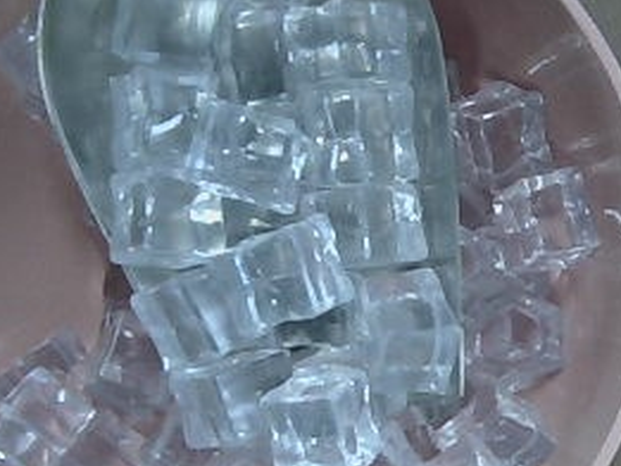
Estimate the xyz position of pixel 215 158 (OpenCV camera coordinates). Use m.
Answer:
(-0.023, -0.018, 0.276)

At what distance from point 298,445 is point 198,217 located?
0.200 ft

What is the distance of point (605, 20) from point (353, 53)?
4.75 inches

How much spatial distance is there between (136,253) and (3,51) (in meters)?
0.072

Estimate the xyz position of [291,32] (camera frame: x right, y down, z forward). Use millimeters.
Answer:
(-4, -50, 281)

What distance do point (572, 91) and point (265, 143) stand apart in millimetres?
80

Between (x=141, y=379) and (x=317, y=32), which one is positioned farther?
(x=141, y=379)

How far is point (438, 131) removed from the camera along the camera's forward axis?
0.897 ft

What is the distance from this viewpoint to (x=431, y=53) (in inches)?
10.74

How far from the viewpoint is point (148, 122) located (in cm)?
28.5

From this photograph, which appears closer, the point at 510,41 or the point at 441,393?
the point at 441,393

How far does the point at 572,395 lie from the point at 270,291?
8.7cm

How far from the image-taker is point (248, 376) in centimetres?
27.3

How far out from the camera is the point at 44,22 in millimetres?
274

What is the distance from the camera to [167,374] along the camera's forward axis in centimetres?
27.9

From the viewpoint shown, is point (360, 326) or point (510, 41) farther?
point (510, 41)

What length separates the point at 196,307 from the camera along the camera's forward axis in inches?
10.83

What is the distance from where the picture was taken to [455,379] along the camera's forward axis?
0.264 metres

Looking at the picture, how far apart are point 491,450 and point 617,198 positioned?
73mm

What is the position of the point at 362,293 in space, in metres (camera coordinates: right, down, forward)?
(0.013, 0.015, 0.271)

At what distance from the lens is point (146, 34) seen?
0.285 metres
